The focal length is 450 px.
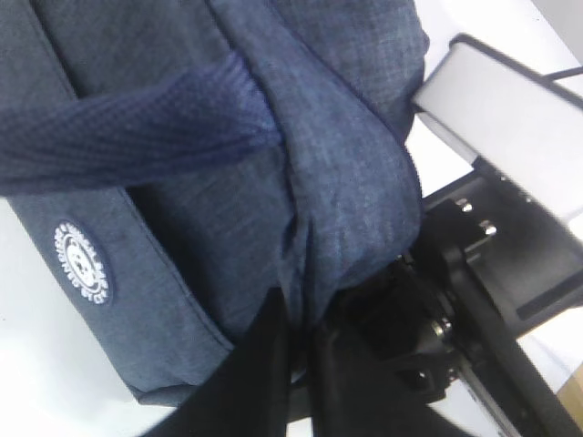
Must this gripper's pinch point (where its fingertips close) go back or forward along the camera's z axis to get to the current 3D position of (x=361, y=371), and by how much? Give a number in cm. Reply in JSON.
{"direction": "back", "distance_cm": 4.2}

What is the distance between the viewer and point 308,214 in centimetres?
9.7

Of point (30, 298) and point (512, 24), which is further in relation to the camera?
point (512, 24)

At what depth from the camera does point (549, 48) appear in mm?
540

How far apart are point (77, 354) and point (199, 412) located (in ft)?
0.613

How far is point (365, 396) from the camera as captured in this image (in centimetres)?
7.1

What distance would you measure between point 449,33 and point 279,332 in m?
0.461

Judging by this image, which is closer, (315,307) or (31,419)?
(315,307)

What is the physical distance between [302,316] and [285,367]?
0.068 ft

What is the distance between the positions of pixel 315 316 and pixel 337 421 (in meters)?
0.035

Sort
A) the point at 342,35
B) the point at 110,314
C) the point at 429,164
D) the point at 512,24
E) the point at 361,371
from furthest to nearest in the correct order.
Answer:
the point at 512,24 → the point at 429,164 → the point at 110,314 → the point at 342,35 → the point at 361,371

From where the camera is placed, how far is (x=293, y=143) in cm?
9.6

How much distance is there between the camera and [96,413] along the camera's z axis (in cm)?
21.7

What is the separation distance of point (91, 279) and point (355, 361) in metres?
0.122

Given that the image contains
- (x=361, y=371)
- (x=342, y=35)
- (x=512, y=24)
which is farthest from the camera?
(x=512, y=24)

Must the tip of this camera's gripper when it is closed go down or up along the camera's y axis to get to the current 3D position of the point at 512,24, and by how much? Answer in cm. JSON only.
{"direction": "up", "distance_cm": 24.1}

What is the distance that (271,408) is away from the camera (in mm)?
69

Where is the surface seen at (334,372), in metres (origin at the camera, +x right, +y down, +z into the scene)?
(0.008, 0.029, 0.078)

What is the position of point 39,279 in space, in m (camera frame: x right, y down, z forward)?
(-0.128, 0.038, 0.230)

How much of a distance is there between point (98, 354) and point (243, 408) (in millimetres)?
188

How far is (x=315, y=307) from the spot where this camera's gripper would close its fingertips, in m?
0.019

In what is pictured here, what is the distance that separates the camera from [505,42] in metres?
0.506

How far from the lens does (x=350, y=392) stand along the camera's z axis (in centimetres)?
7.2

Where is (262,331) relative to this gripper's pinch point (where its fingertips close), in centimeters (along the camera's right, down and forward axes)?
(-0.8, -0.5, -2.8)

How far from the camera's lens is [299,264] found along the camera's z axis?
0.100 m

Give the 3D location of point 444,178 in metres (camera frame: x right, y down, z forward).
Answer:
(0.128, -0.021, 0.378)
